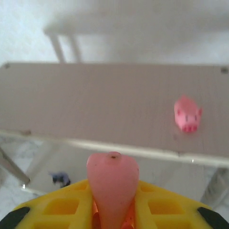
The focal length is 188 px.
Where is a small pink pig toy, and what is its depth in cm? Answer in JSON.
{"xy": [187, 114], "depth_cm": 23.1}
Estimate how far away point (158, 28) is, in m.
0.447
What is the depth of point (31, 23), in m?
0.522
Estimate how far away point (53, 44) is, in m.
0.557
